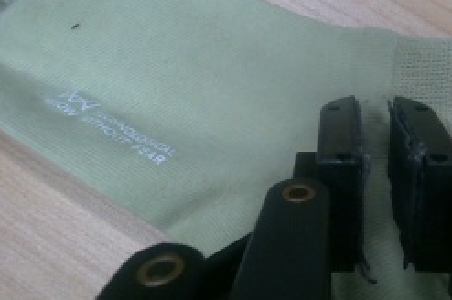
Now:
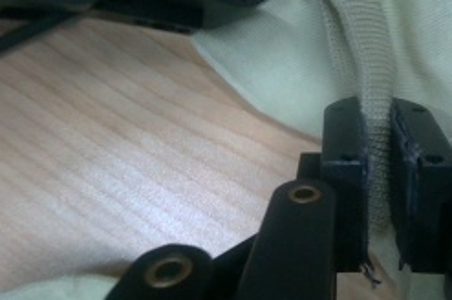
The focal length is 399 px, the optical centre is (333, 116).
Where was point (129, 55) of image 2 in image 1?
out of view
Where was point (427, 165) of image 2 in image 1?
on the gripper
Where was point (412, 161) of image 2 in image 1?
on the gripper
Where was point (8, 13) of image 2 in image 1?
out of view
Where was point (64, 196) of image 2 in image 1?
out of view
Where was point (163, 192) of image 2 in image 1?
out of view
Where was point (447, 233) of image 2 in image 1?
on the gripper
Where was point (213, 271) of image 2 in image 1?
on the gripper
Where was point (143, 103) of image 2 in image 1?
out of view
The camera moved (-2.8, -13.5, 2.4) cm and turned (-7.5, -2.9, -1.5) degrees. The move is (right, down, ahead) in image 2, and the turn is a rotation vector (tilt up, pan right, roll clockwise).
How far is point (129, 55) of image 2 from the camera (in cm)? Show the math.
In image 1: out of view, so can't triangulate
Estimated depth ≈ 12.4 cm
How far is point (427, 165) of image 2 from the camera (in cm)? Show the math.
In image 1: it moves with the camera, so can't triangulate
Estimated depth ≈ 7.1 cm
